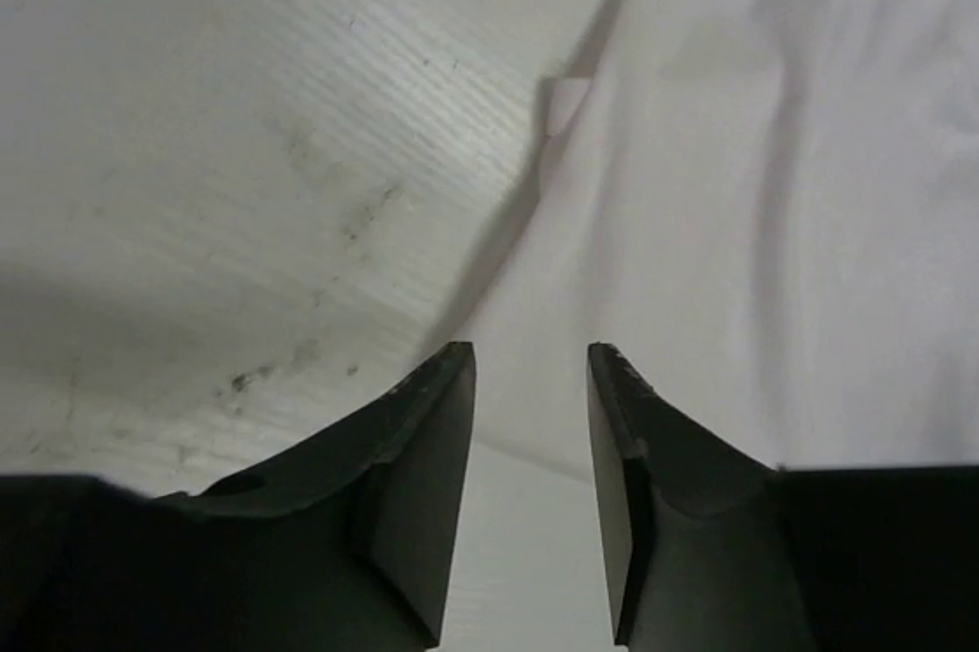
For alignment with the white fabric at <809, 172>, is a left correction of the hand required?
No

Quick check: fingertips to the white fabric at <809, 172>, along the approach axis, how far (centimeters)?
11cm

